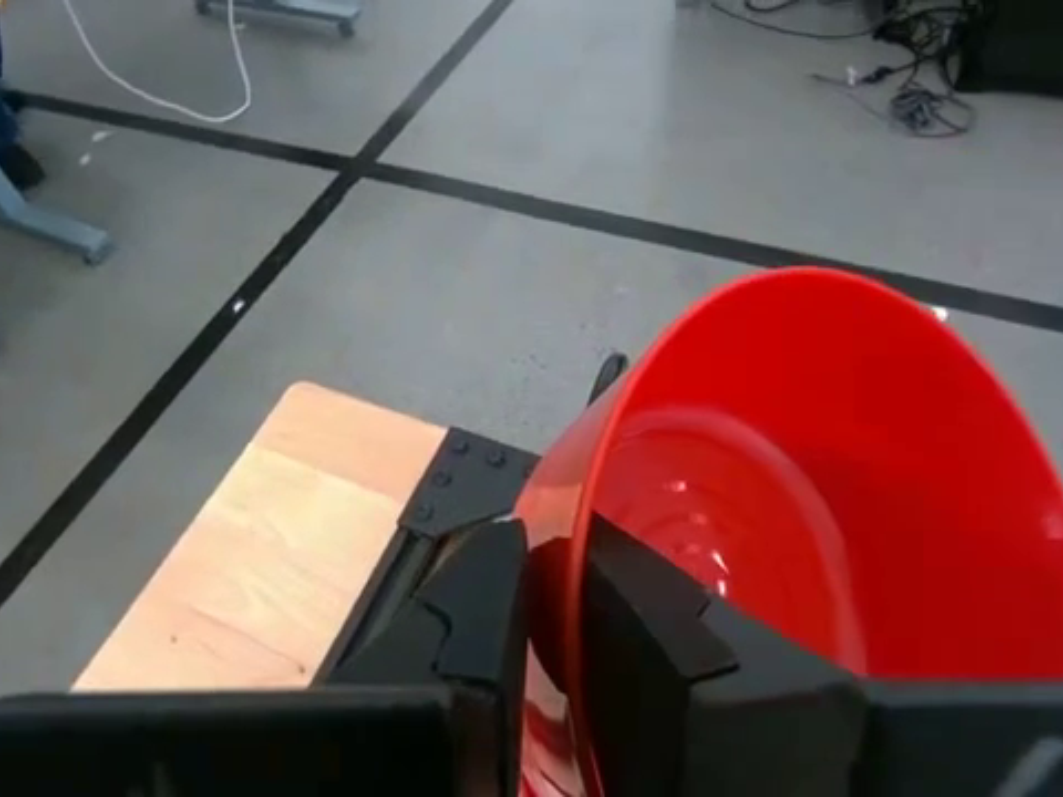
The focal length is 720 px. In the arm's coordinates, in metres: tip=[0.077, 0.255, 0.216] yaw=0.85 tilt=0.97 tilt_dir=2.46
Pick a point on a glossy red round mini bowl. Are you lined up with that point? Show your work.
Glossy red round mini bowl: at (820, 477)
Where the gripper would land if it went straight down: (535, 531)
Gap right in the image ~ 0.062 m
Gap up in the image ~ 0.028 m
Image right, in the arm's axes = (cos(yaw), sin(yaw)) = (cos(0.85), sin(0.85)) = (0.660, 0.751)
Image up, in the arm's axes = (-sin(yaw), cos(yaw)) = (-0.751, 0.660)
Move = gap right * image right + gap up * image up = 0.062 * (0.660, 0.751) + 0.028 * (-0.751, 0.660) = (0.020, 0.065) m
New position = tip + move = (0.077, 0.255) + (0.020, 0.065) = (0.097, 0.320) m
Length of the move = sqrt(0.020**2 + 0.065**2) = 0.068 m
Lined up (within 0.02 m)? 0.068 >= 0.02, so no
